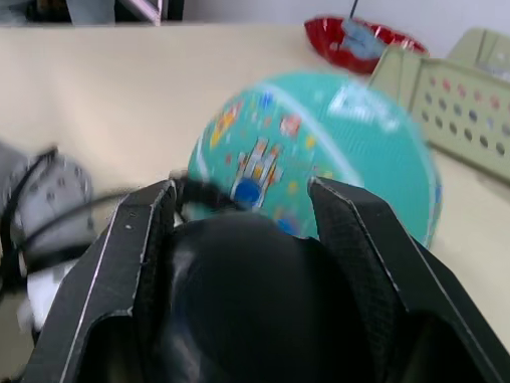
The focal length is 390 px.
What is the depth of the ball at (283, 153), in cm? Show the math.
True size ~ 14.5 cm
Opposite edges: (194, 147), (434, 164)
Apparent size = sqrt((434 - 194)**2 + (164 - 147)**2) = 241 px
Distance from the camera = focal length * true size / apparent size = 390 * 14.5 / 241 = 23.5 cm
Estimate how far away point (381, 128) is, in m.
0.213
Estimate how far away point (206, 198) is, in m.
0.207
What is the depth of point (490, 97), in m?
0.428
